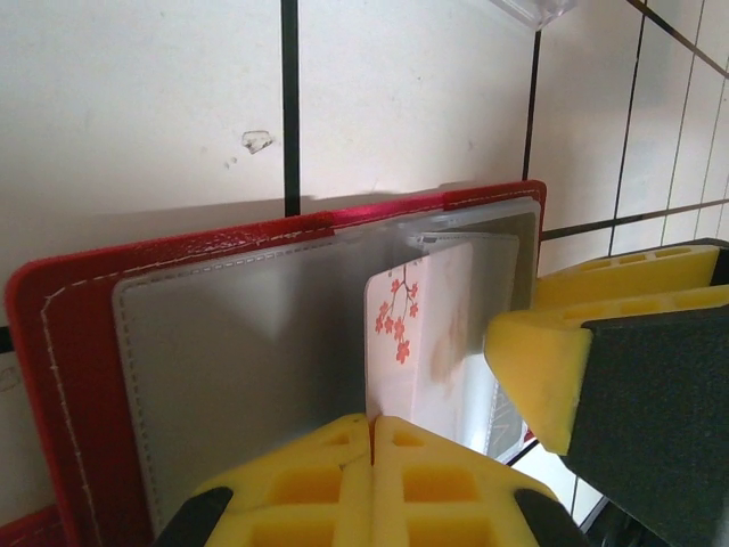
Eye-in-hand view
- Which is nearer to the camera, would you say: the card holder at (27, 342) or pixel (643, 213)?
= card holder at (27, 342)
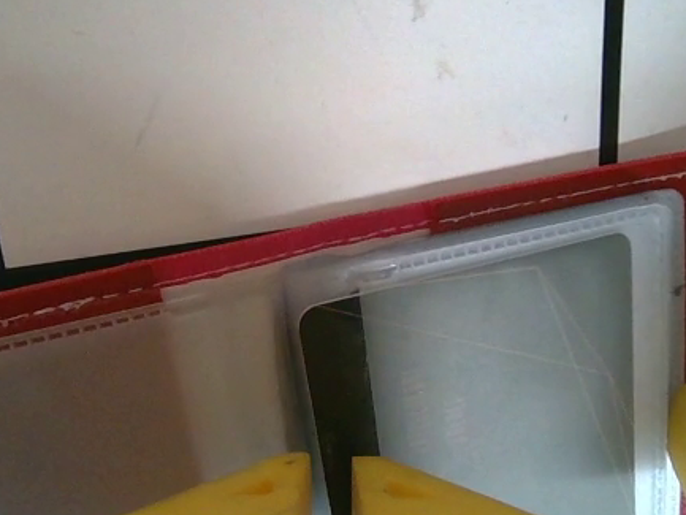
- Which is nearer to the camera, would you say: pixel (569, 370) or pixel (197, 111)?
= pixel (197, 111)
